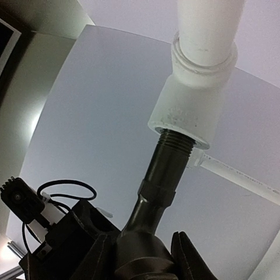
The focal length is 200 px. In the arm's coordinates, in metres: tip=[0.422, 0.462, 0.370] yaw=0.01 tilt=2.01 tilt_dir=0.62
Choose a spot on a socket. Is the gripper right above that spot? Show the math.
Socket: at (187, 116)
Spot straight below the gripper: (143, 242)
Error right in the picture ≈ 0.059 m
Error up in the picture ≈ -0.032 m, ignoring height (the point only appears above the landing spot because of the viewpoint)
Picture right, in the arm's axes = (cos(yaw), sin(yaw)) = (cos(0.01), sin(0.01)) = (1.000, 0.010)
Picture up, in the arm's axes = (-sin(yaw), cos(yaw)) = (-0.010, 1.000)
Move = error right × picture right + error up × picture up = 0.059 × (1.000, 0.010) + (-0.032) × (-0.010, 1.000) = (0.059, -0.031) m
Goal = tip + move = (0.422, 0.462) + (0.059, -0.031) = (0.481, 0.431) m
Length of the move = √(0.059² + (-0.031)²) = 0.067 m
Lined up (within 0.02 m)? 0.067 ≥ 0.02, so no
